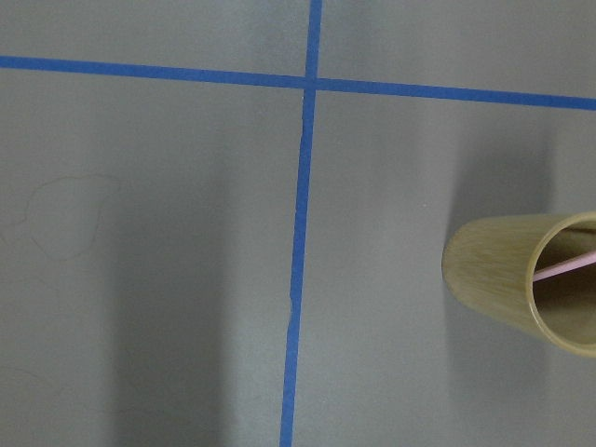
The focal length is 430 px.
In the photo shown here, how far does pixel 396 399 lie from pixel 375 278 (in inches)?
4.12

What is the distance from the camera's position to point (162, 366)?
36.1cm

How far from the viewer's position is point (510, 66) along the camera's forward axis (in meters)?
0.37

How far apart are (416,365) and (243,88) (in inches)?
10.92

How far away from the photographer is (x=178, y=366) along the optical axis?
1.187ft

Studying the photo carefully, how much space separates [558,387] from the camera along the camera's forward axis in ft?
1.21

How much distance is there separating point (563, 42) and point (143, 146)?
1.212ft

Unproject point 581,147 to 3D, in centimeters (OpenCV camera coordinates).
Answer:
(24.3, -6.4, 37.0)

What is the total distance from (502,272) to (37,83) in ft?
1.26

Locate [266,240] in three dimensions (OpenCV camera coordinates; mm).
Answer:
(-27, 16, 364)

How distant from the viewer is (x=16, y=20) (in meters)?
0.36

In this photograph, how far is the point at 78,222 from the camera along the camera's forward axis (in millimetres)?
360

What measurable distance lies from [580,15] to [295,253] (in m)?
0.32

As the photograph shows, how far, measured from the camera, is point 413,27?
36.6 centimetres

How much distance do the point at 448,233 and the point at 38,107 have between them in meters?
0.36

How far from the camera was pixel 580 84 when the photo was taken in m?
0.37

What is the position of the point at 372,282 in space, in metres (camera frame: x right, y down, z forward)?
(0.062, 0.051, 0.366)

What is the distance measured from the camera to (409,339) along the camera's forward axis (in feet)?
1.20
